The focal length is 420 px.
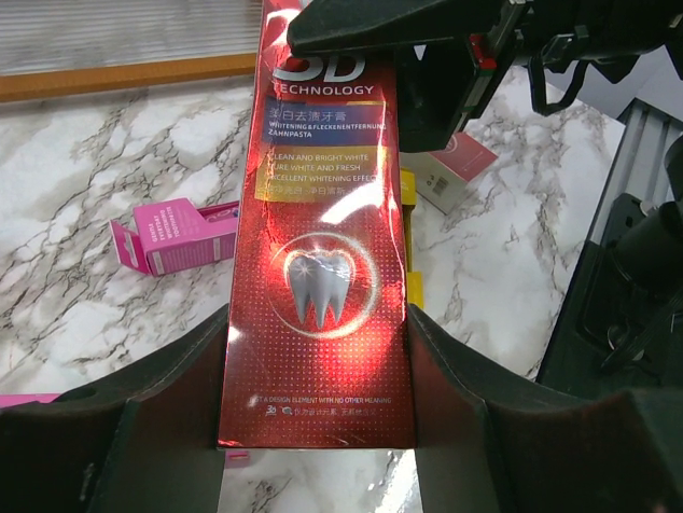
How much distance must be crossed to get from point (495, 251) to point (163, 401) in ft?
1.090

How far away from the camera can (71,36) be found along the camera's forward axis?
1.315ft

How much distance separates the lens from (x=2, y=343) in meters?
0.240

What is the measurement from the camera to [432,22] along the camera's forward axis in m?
0.152

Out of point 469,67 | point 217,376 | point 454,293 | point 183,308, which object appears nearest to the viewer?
point 217,376

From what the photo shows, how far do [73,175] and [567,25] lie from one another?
1.087 ft

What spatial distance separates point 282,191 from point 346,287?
4.0 centimetres

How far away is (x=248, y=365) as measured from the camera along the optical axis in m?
0.119

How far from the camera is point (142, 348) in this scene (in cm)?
25.4

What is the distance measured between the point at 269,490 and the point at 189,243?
15.3 cm

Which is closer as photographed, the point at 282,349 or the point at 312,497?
the point at 282,349

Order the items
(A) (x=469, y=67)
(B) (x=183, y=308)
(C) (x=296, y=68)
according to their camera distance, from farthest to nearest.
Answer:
(B) (x=183, y=308) → (A) (x=469, y=67) → (C) (x=296, y=68)

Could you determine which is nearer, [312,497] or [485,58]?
[485,58]

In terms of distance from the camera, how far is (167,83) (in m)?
0.370

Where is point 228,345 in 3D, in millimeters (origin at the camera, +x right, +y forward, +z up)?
(-31, 117, -25)

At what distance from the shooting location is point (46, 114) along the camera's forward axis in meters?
0.342

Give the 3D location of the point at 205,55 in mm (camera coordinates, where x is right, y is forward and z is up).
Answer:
(-138, 428, 204)

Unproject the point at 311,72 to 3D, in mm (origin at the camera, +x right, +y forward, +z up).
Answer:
(-12, 164, 71)

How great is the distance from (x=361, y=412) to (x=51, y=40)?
1.506 ft

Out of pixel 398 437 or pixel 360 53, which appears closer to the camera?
pixel 398 437

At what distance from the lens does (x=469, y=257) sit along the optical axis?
0.350 m

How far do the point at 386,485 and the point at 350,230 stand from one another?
0.571 ft

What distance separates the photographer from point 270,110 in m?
0.156
